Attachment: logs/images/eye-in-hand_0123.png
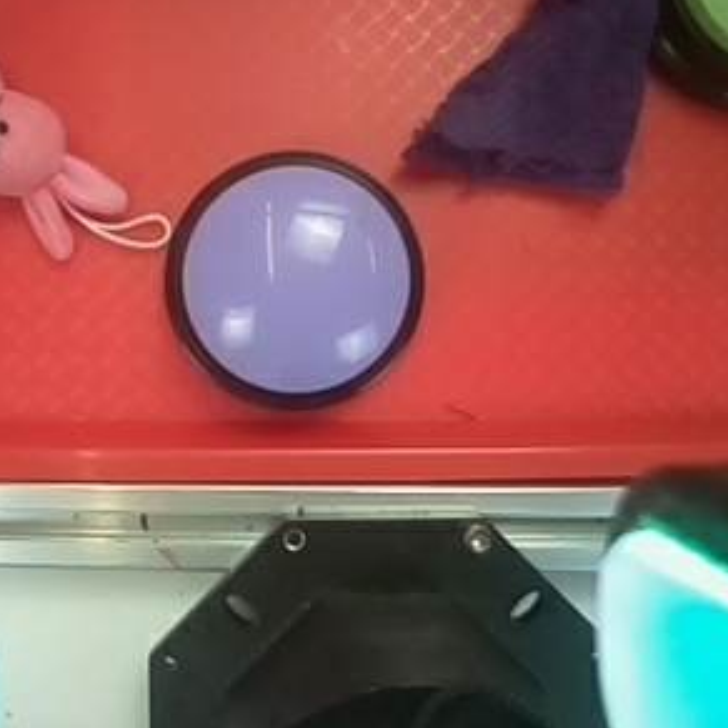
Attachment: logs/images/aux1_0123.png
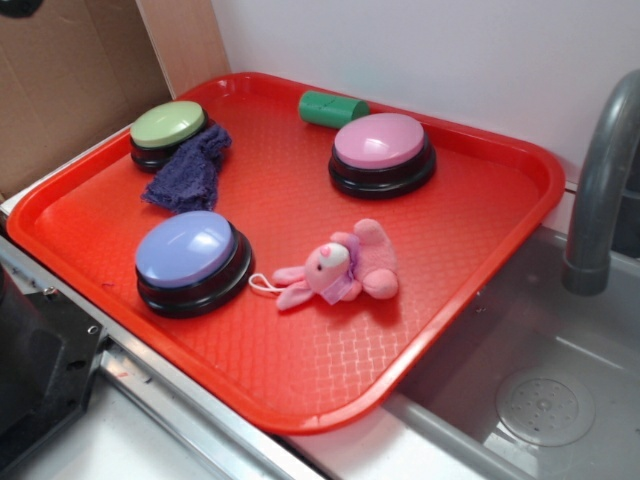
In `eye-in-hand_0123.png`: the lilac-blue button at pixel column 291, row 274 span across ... 8 centimeters
